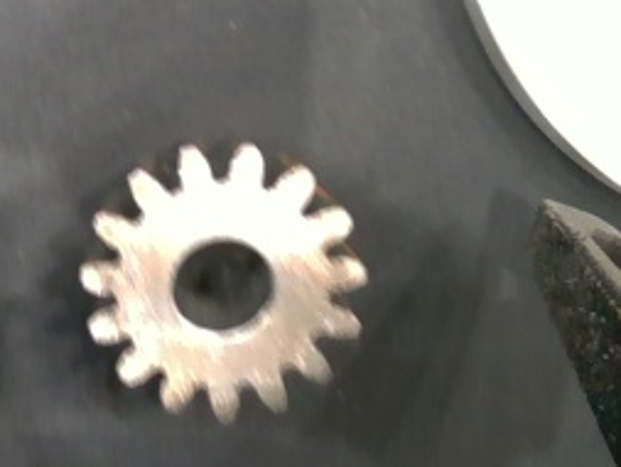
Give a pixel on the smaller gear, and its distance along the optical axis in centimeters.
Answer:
(224, 283), 12.4 centimeters

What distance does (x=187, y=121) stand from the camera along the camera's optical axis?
0.135 m

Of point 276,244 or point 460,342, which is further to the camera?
point 460,342

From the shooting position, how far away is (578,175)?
0.148 metres

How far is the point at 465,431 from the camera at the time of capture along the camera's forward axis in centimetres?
15.6

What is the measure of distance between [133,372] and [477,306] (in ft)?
0.212

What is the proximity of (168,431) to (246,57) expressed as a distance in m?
0.069

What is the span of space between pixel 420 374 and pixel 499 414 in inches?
0.66

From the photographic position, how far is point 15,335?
5.45 inches

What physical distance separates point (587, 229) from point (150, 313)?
0.207ft

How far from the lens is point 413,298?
14.8 cm

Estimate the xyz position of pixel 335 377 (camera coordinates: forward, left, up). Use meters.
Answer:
(0.149, -0.004, -0.026)

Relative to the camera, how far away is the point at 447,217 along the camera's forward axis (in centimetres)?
14.6

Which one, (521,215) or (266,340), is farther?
(521,215)

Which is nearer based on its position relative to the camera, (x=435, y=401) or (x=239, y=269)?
(x=239, y=269)

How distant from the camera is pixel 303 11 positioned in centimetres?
13.5

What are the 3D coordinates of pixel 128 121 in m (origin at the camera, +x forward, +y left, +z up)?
(0.134, 0.031, 0.019)

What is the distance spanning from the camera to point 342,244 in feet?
0.468
